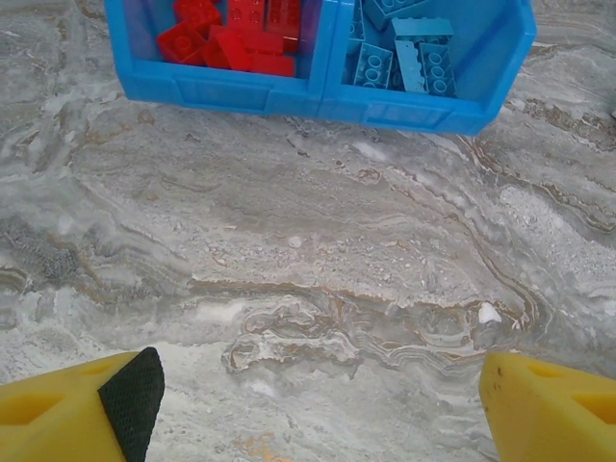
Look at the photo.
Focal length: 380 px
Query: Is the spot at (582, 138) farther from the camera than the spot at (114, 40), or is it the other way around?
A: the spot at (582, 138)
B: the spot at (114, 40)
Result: A
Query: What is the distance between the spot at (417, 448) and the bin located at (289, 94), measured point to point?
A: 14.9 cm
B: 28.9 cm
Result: B
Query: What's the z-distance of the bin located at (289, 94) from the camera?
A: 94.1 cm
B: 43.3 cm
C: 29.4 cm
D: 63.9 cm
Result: C
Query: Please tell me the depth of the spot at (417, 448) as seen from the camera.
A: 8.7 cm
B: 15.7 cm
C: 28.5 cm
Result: C
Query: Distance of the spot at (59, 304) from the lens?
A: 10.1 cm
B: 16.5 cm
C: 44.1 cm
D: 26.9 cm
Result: D
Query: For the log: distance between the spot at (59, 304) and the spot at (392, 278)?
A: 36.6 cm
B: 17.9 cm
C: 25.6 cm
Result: C
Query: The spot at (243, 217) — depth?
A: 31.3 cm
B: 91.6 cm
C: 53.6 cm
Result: A
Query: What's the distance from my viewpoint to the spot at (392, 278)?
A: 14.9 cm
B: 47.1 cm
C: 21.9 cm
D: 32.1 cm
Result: D
